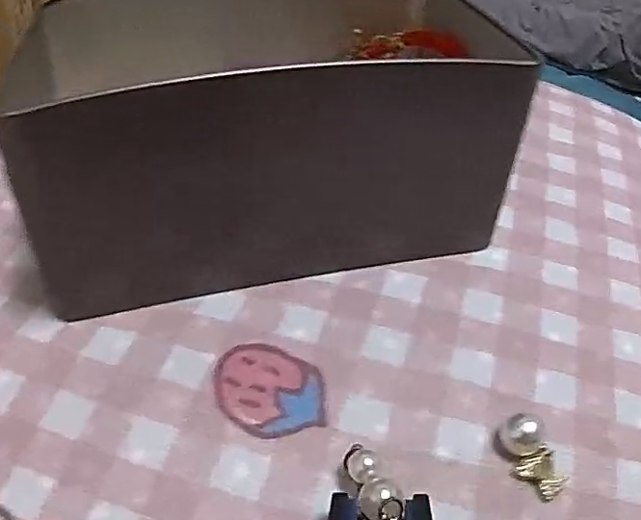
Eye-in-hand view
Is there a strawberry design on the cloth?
Yes, a pink strawberry with a blue leafy top is printed on it.
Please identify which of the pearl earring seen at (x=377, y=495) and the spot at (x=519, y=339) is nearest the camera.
Pretty sure it's the pearl earring seen at (x=377, y=495).
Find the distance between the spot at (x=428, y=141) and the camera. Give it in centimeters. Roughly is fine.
The depth is 16 centimetres.
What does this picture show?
A dark, open-topped box stands on a pink and white checked cloth, with small pieces of pearl jewellery in front of it and a dark gripper at the bottom edge.
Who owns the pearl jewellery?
I can't tell from the photo who owns it.
